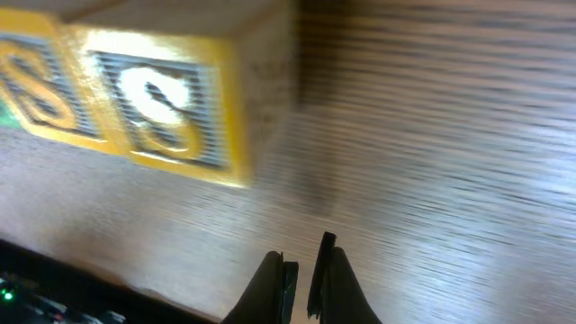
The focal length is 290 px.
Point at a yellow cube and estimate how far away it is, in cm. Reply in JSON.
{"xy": [186, 61], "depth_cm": 4.7}
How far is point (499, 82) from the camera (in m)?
0.061
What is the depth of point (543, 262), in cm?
8.8
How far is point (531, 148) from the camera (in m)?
0.067
